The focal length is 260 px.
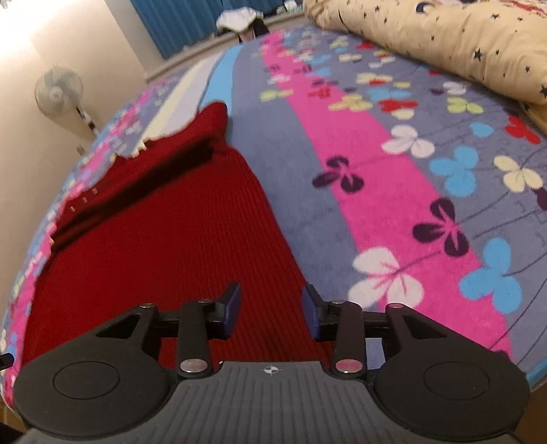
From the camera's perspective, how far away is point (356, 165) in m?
0.29

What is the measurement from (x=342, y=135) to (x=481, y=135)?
20.4cm

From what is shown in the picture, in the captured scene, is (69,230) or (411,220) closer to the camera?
(411,220)

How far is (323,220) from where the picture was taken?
25.8cm

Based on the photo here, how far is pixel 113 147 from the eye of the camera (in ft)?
2.49

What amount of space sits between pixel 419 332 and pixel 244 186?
0.26 metres

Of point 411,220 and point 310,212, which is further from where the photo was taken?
point 310,212

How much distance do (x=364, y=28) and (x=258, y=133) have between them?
1.834 ft

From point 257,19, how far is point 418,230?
81.12 inches

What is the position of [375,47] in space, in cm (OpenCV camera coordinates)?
(30.8, -53.1, 62.7)

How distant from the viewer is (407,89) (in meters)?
0.39

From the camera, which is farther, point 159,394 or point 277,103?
point 277,103

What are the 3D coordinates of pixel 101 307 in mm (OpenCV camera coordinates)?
(-212, 104, 263)

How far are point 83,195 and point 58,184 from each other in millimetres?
1558

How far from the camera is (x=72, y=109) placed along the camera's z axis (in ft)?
4.94

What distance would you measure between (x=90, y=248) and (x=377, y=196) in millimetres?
429

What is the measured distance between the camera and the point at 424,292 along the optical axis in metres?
0.18

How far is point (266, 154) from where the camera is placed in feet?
1.21

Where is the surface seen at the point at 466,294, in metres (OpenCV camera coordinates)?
(0.159, 0.058, 0.167)

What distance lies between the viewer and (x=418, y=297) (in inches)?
7.19

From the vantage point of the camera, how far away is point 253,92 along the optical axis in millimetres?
586

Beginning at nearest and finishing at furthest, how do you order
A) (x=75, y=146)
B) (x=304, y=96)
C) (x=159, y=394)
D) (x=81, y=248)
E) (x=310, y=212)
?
(x=159, y=394), (x=310, y=212), (x=81, y=248), (x=304, y=96), (x=75, y=146)

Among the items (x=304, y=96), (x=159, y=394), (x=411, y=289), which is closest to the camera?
(x=159, y=394)
